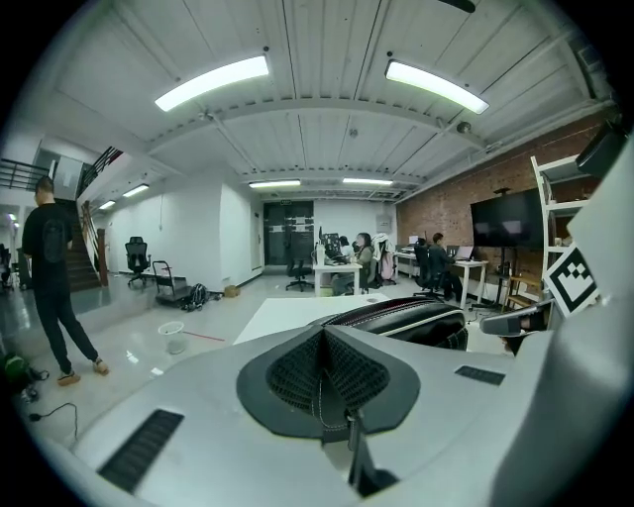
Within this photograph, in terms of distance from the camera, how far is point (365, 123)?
1.809 m

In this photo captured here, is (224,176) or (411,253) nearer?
(224,176)

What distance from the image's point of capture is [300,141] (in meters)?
2.289

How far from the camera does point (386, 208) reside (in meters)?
4.832

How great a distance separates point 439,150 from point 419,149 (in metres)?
0.439

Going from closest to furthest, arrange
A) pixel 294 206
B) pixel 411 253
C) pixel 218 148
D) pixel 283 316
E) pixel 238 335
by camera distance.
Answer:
1. pixel 283 316
2. pixel 238 335
3. pixel 218 148
4. pixel 411 253
5. pixel 294 206

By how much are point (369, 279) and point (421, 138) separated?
103.50 inches

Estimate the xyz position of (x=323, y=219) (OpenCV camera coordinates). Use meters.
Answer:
(0.084, -1.099, 4.741)

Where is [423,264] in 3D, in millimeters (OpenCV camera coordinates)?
(1748, 198, 2256)

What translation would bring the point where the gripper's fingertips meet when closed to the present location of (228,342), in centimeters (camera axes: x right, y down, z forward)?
(-103.1, 93.2, 124.6)

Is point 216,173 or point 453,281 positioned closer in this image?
point 453,281

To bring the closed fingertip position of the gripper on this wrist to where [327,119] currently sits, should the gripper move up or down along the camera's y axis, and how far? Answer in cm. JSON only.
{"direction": "up", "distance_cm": 204.5}

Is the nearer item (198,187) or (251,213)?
(198,187)

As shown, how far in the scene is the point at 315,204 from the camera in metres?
4.701

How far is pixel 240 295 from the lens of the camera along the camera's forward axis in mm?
2831

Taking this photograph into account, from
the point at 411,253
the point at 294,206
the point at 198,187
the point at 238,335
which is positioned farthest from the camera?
the point at 294,206

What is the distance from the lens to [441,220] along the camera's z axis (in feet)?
9.844

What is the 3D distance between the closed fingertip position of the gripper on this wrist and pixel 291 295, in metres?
3.018

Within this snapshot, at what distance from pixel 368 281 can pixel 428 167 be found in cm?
320.2

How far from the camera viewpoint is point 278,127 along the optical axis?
6.214ft

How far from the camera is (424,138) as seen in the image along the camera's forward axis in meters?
1.901

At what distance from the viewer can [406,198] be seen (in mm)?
4130

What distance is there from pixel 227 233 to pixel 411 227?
16.628 ft

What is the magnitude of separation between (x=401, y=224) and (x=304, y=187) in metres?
3.476

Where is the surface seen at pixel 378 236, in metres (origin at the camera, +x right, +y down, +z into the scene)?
(0.882, -0.261, 2.178)

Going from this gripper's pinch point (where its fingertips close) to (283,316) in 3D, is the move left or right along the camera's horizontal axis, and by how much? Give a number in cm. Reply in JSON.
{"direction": "left", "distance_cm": 14.8}

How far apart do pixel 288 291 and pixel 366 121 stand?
3.456m
